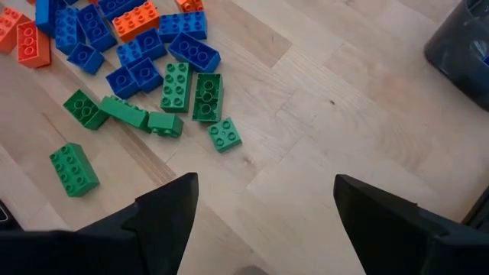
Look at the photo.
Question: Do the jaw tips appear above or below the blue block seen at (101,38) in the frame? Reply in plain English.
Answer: In the frame, the jaw tips are below the blue block seen at (101,38).

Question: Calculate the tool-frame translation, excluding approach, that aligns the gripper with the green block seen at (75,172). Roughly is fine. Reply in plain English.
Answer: To line the gripper up with the green block seen at (75,172) in its own frame, it should move 0.22m to the left and 0.09m down.

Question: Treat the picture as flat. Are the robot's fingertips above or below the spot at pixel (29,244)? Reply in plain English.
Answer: In the picture, the robot's fingertips are above the spot at pixel (29,244).

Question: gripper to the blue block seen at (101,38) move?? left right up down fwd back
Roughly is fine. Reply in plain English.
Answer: I'd say 0.22m to the left, 0.07m up and 0.28m forward.

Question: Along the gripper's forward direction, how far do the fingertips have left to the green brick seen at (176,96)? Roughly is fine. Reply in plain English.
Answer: The green brick seen at (176,96): 0.22m.

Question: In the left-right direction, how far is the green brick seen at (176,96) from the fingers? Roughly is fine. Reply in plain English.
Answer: My estimate is 0.10m to the left.

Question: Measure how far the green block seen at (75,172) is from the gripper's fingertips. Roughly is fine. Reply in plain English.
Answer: approx 0.29m

